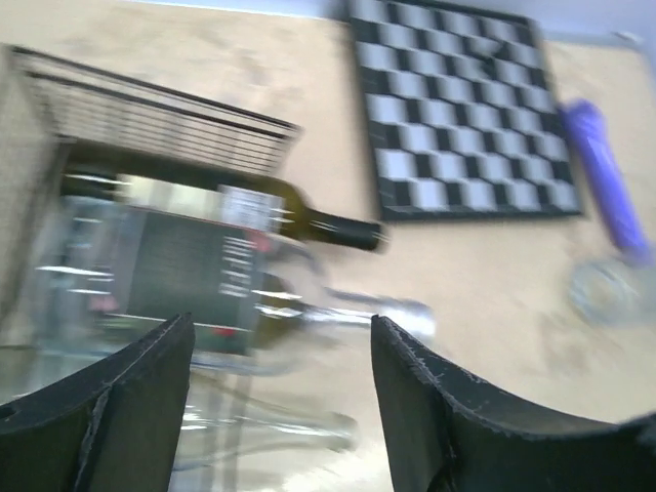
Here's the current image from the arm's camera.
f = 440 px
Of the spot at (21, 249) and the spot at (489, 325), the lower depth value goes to the spot at (21, 249).
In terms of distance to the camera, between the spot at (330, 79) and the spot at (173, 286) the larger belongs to the spot at (330, 79).
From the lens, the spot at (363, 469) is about 44 cm away.
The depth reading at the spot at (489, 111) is 59 cm.
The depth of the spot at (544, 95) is 64 cm.
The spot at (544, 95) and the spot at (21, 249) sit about 67 cm from each other.
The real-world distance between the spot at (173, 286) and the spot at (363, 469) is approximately 31 cm.
